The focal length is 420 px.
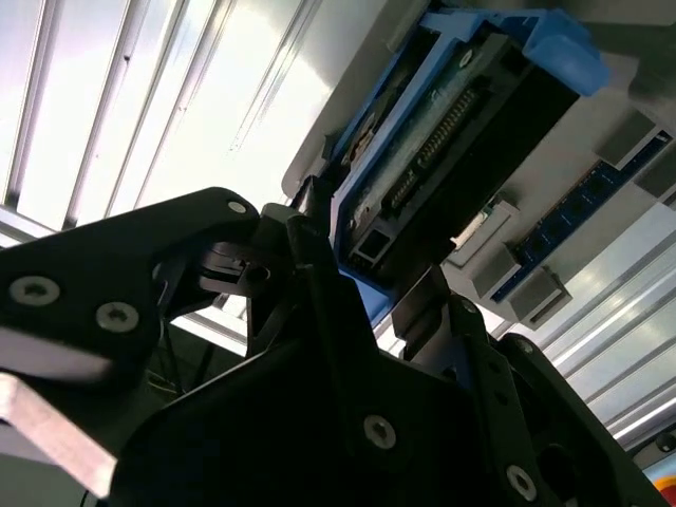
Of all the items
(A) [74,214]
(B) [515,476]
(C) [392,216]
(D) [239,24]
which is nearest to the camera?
(B) [515,476]

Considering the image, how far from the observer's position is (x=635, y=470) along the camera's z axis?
0.09 metres

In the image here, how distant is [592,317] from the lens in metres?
0.32

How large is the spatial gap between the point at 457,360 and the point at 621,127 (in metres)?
0.22

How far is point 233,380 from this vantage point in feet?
0.23

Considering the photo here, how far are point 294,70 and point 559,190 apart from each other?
0.18m

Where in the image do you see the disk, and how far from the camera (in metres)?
(454, 138), 0.101 metres

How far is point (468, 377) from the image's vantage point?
8.8 centimetres

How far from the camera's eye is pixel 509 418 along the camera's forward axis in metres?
0.08

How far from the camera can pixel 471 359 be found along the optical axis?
9.2 centimetres

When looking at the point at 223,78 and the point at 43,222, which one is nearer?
the point at 223,78

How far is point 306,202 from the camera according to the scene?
0.14 m

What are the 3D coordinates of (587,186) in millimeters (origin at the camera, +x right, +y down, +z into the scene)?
(151, -39, 249)

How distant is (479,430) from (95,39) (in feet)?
0.90

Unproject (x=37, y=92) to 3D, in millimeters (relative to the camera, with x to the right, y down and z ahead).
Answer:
(-182, -97, 253)

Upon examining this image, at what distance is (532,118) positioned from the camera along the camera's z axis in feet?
0.31

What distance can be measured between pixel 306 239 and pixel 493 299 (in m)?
0.21

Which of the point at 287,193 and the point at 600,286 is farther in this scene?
the point at 600,286
